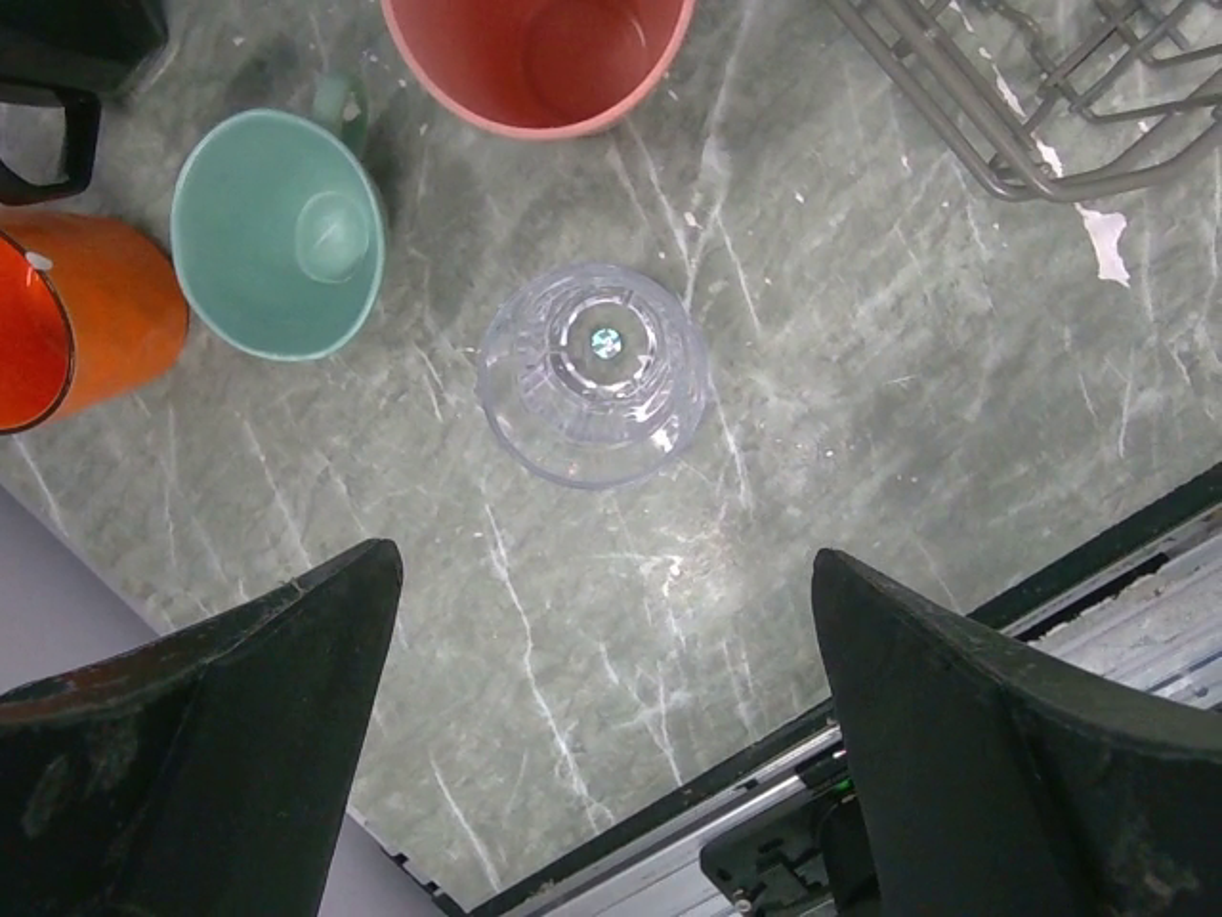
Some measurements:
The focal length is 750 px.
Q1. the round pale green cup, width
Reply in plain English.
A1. Roughly 8.8 centimeters.

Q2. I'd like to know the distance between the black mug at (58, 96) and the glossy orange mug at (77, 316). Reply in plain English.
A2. Straight line: 8.7 centimeters.

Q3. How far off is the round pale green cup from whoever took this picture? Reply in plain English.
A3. Roughly 34.3 centimeters.

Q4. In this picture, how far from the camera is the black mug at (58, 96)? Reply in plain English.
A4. That's 28.9 centimeters.

